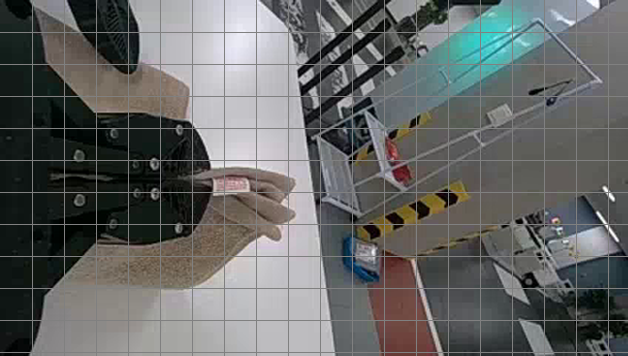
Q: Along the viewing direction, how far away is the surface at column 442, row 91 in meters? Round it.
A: Around 2.3 m
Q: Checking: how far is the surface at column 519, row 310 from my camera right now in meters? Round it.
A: Around 5.6 m
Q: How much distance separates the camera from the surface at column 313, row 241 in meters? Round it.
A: Around 0.5 m
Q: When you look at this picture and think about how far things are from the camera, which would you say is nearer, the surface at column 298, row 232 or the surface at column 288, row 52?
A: The surface at column 298, row 232
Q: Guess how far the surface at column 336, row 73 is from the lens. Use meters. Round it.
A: Around 3.7 m
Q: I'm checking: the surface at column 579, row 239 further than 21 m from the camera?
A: No
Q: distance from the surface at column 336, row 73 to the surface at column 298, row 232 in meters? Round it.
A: Around 3.4 m
